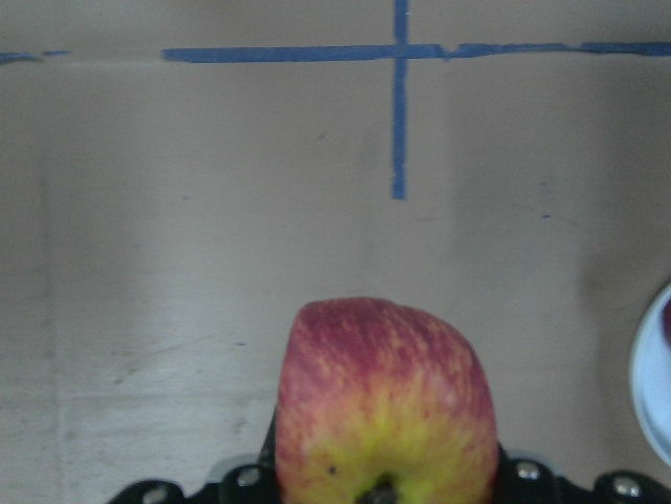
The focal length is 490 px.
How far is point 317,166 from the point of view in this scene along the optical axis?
1.148ft

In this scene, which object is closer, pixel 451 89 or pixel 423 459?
pixel 423 459

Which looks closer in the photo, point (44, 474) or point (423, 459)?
point (423, 459)

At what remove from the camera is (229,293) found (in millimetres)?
355

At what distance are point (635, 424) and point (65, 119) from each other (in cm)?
47.9

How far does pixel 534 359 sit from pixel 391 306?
271 millimetres

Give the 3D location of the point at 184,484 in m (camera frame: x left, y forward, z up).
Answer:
(0.115, 0.364, -0.173)

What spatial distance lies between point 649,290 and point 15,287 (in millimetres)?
467

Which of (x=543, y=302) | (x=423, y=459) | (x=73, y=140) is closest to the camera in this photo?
(x=423, y=459)

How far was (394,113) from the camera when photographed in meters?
0.349

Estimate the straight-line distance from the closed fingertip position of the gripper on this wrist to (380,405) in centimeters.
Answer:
5.7

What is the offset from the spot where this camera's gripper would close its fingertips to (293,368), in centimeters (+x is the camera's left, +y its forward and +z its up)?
(2.3, -3.8, 2.9)

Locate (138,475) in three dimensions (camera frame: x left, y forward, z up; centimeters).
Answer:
(14.8, 36.3, -16.5)

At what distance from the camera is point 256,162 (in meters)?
0.348

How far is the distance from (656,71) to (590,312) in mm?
182

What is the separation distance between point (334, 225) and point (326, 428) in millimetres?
253

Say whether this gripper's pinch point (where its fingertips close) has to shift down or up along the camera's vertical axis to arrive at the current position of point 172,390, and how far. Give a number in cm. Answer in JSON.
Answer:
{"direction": "down", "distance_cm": 4.3}

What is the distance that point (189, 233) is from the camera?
35.0 centimetres

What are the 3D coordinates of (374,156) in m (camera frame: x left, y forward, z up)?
(-0.027, 0.351, 0.070)

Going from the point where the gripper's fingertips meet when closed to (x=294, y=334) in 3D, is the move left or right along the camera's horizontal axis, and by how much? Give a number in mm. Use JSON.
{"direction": "left", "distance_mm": 24}

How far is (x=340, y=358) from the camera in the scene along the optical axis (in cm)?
11.7

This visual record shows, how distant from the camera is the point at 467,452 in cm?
11.0

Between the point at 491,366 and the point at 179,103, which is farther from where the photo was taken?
the point at 491,366

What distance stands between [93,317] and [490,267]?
0.957 feet

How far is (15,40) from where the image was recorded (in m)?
0.335

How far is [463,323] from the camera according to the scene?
36.3cm

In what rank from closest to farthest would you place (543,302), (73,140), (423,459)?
(423,459), (73,140), (543,302)
